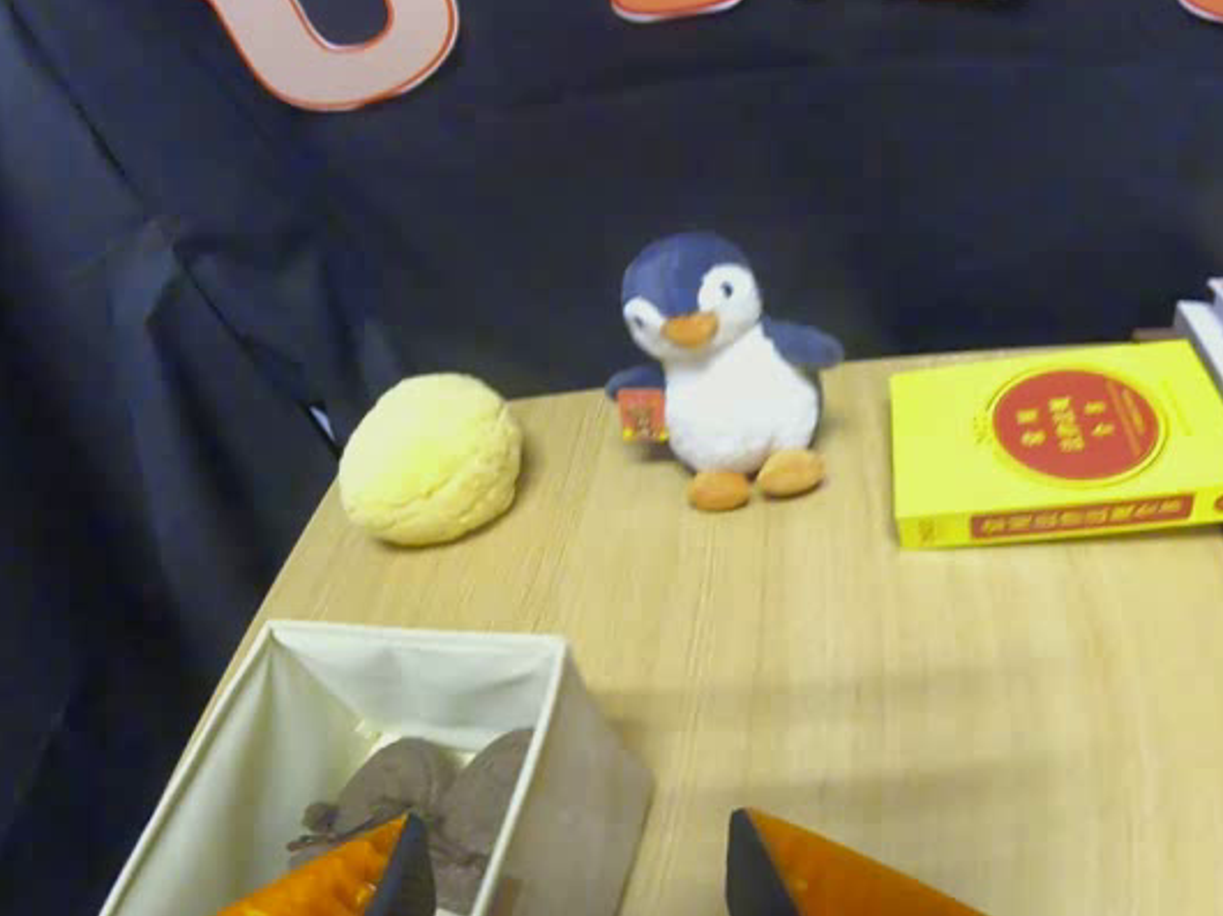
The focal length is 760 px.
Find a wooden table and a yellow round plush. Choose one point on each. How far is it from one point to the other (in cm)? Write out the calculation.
Wooden table: pixel (1058, 746), depth ≈ 34.9 cm
Yellow round plush: pixel (430, 460), depth ≈ 58.9 cm
Offset in the image plane ≈ 43.8 cm
Depth offset = 58.9 - 34.9 = 24.0 cm
Distance = √(offset in the image plane² + depth offset²) = √(43.8² + 24.0²) = 49.9 cm
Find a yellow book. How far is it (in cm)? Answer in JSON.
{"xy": [1069, 453], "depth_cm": 43.3}
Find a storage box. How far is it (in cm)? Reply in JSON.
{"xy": [550, 864], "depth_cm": 28.5}
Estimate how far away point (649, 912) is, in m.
0.369
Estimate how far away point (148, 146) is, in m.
0.726
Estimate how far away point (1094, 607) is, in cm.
39.9
